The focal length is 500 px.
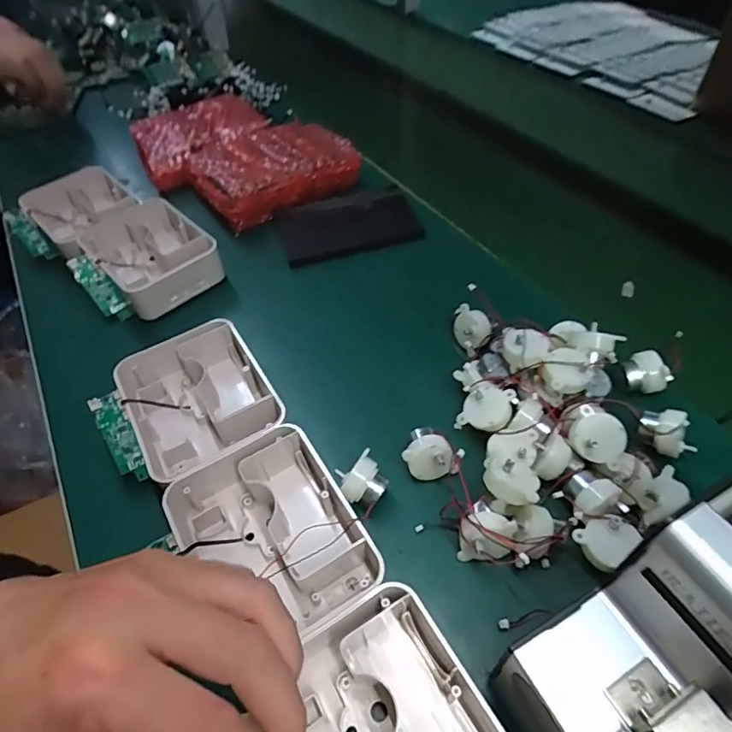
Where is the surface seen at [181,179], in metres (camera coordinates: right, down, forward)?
(-0.226, -0.229, 0.615)

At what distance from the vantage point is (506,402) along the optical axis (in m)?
0.359

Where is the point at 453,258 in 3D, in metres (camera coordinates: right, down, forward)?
(0.090, -0.111, 0.519)

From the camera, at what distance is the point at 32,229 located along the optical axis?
53.9 centimetres

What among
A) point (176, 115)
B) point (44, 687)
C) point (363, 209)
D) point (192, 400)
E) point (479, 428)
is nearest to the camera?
point (44, 687)

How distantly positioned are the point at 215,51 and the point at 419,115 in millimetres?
378

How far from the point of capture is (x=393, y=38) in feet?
3.717

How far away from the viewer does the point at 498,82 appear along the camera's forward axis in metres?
0.893

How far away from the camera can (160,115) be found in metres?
0.672

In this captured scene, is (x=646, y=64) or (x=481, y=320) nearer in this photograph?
(x=481, y=320)

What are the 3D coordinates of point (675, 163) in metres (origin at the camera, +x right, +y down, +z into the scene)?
(0.447, -0.292, 0.725)

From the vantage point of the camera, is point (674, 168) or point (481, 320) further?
point (674, 168)

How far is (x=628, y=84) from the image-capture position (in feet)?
2.472

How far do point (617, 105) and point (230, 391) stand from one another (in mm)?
710

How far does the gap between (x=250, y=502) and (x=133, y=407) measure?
116 mm

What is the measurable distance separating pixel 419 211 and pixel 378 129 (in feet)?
1.464

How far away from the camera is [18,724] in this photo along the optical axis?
6.11 inches

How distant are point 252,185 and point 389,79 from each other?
1.642ft

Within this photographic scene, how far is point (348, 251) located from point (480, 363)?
0.223m

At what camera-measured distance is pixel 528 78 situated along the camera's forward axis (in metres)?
0.853

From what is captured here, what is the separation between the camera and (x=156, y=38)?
2.928 feet

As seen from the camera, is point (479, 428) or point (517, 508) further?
point (479, 428)

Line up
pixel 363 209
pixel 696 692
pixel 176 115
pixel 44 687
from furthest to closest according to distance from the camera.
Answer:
pixel 176 115, pixel 363 209, pixel 696 692, pixel 44 687
